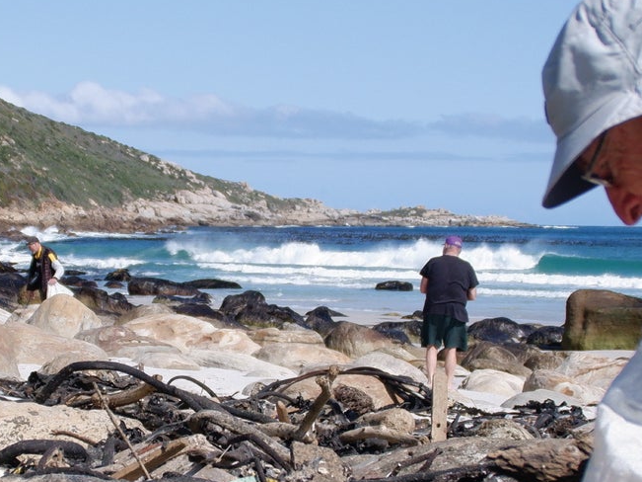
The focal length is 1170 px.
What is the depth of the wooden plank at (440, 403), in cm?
488.3
